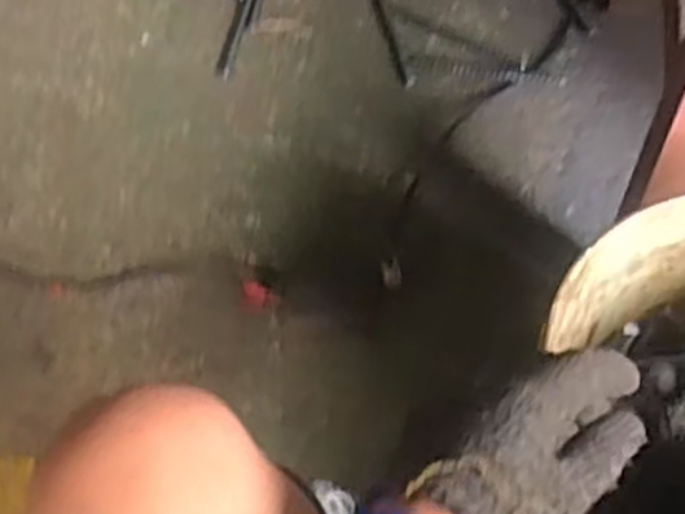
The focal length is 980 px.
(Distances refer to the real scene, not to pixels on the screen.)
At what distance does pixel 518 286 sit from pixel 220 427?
0.614 m

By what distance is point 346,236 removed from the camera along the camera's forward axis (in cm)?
112.9

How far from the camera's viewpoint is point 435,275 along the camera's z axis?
1088 mm

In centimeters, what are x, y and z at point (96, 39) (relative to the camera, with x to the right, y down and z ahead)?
(-32.6, -28.8, 130.9)

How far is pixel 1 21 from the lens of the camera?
1.352 metres

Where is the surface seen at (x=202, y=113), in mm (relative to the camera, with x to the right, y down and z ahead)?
(-175, -181, 1239)

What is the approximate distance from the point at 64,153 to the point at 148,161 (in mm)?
109

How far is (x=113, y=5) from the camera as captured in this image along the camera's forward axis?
4.384 ft

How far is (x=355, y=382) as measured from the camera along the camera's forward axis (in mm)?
1047

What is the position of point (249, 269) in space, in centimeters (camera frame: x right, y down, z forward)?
(-10.6, 1.5, 112.2)

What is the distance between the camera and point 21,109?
1.262m

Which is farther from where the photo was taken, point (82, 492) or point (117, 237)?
point (117, 237)

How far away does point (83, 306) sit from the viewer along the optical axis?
1137 mm

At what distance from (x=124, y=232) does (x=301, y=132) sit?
0.244 m

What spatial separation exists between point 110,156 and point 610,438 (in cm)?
87.8

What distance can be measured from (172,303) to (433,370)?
307mm

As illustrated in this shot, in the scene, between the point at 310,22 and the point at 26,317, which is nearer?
the point at 26,317

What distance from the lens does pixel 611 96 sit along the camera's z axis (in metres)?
1.153

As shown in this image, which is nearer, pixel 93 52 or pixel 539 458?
pixel 539 458

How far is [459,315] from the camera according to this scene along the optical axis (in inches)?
41.70

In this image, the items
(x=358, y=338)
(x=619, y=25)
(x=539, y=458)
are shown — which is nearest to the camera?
(x=539, y=458)

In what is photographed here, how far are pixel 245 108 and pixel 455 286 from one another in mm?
366

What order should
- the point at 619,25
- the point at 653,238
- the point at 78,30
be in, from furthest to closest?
1. the point at 78,30
2. the point at 619,25
3. the point at 653,238
